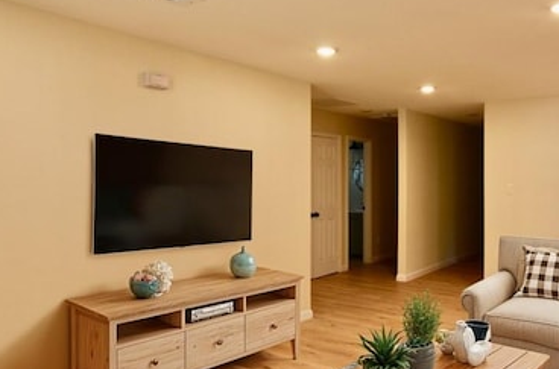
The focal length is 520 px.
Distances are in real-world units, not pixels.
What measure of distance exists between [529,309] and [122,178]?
277 cm

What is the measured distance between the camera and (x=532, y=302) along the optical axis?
128 inches

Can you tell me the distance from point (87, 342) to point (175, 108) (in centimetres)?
165

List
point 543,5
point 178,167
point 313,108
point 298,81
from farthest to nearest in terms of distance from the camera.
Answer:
point 313,108
point 298,81
point 178,167
point 543,5

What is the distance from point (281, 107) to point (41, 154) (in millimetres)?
2086

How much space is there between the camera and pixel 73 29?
3.38m

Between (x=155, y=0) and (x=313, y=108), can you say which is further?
(x=313, y=108)

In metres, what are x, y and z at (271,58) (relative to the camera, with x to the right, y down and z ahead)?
(-0.05, -0.99, 4.11)

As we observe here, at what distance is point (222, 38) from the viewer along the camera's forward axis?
362cm

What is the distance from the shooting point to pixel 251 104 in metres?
4.44

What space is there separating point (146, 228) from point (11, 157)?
3.00 feet

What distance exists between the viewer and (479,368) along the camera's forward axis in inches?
93.9

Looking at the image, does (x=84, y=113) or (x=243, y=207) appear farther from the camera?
(x=243, y=207)

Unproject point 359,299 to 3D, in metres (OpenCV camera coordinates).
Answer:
(0.90, 1.28, 5.72)

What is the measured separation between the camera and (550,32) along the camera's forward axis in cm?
315

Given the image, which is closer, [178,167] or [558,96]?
[178,167]

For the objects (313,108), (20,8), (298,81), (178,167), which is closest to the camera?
(20,8)

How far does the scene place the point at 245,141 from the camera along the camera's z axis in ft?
14.4

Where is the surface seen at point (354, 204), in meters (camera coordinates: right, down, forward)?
(1.21, 0.31, 8.13)

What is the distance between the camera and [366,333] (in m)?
4.45

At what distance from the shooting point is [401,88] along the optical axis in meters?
5.28

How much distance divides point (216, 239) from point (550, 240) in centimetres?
254

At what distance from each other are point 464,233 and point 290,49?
5731 mm
